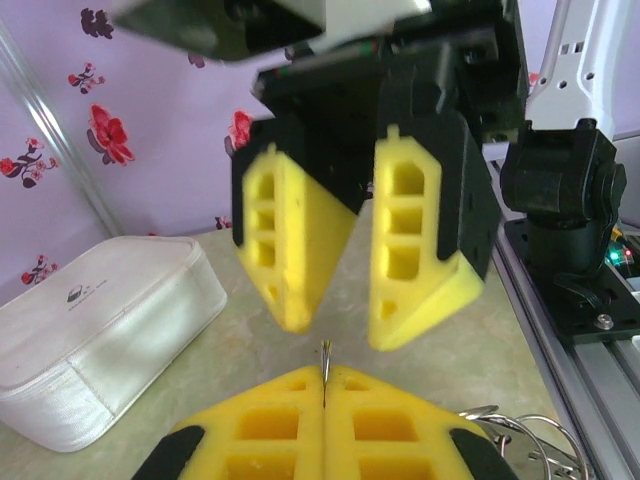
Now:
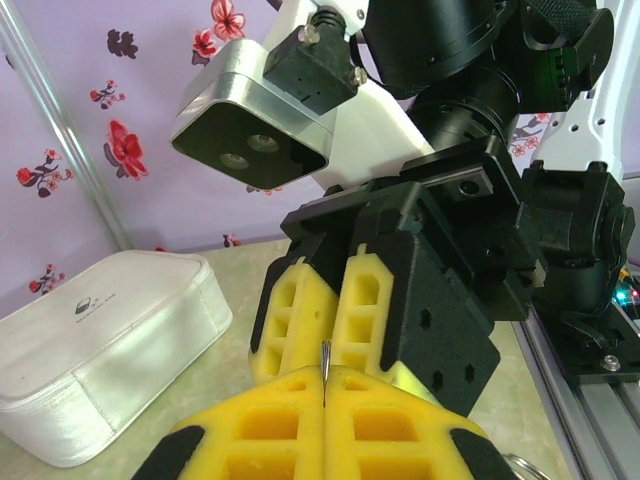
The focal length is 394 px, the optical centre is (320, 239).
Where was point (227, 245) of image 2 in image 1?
[219, 227]
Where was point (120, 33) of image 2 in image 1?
[94, 12]
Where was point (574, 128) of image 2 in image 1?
[562, 84]
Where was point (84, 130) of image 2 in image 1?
[65, 116]
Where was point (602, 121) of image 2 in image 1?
[591, 75]
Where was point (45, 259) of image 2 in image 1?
[36, 250]
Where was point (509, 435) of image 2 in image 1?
[504, 397]
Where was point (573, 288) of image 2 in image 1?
[566, 250]
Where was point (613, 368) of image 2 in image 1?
[606, 327]
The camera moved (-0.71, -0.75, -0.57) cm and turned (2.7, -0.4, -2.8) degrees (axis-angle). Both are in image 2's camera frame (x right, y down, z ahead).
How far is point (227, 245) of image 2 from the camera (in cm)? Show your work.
In image 1: (219, 227)
Lens distortion: small
Corrected for the turn = (219, 227) rotated by (-2.7, 0.4, 2.8) degrees = (222, 241)
Shift in x = 222 − 227 = -5 px, too small to triangulate
Depth ≈ 83.3 cm
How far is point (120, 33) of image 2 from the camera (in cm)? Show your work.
In image 1: (94, 12)
Lens distortion: small
Corrected for the turn = (94, 12) rotated by (-2.7, 0.4, 2.8) degrees = (114, 27)
Shift in x = 114 − 120 = -6 px, too small to triangulate
Depth ≈ 66.5 cm
